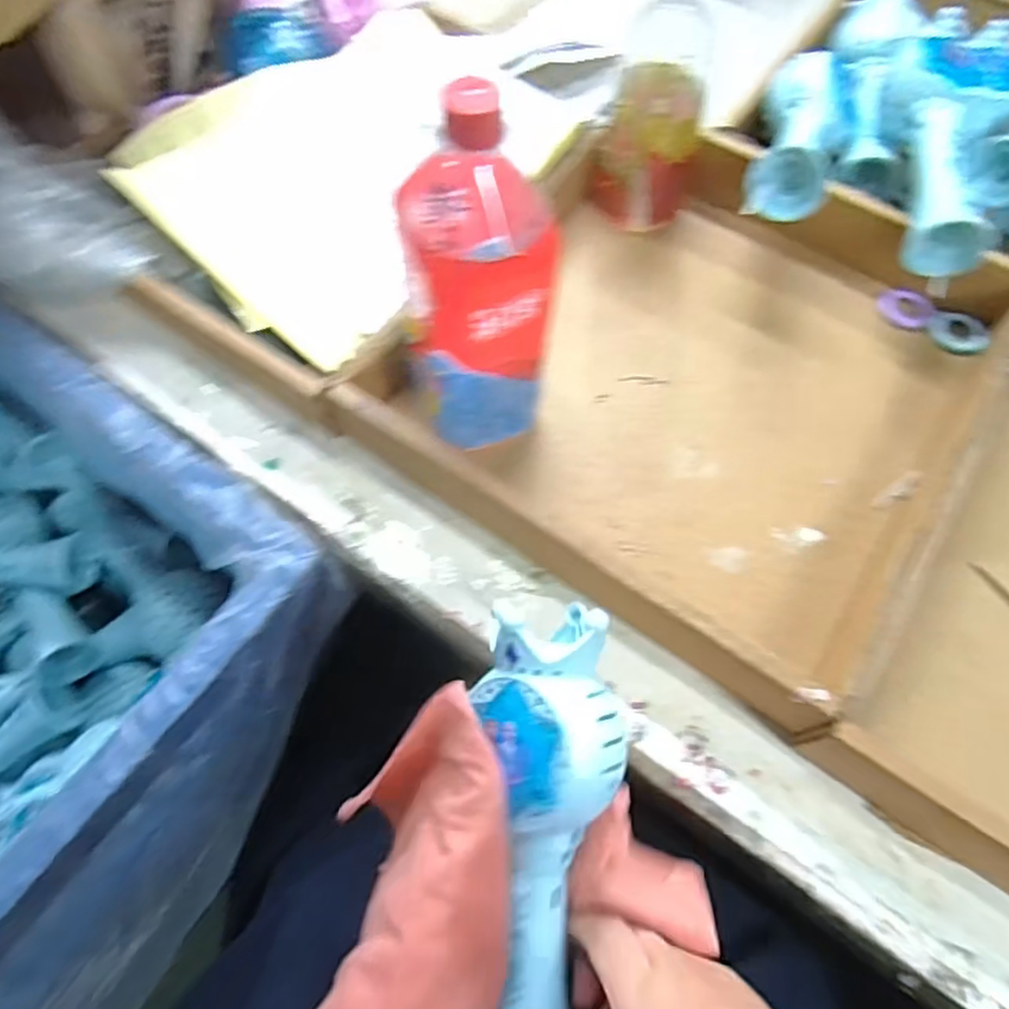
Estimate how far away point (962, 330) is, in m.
0.51
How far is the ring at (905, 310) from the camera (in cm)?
53.0
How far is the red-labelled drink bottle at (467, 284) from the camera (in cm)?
38.4
